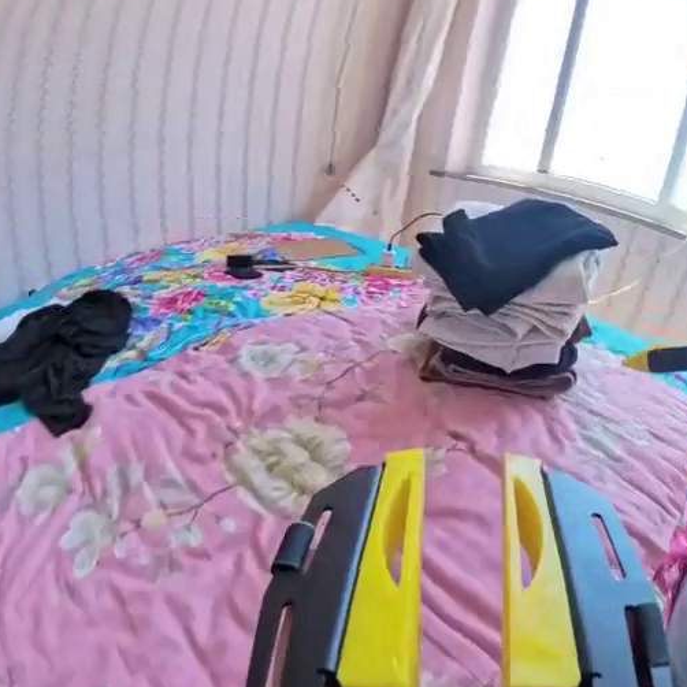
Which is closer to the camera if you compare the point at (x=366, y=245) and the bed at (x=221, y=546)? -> The bed at (x=221, y=546)
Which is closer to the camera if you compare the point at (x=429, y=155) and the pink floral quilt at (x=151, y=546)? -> The pink floral quilt at (x=151, y=546)
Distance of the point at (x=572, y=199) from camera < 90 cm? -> No
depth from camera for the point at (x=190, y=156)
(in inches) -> About 76.7 in
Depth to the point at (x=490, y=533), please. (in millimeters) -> About 414 mm
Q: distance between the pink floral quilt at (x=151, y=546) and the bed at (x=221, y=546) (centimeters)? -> About 10.0 cm
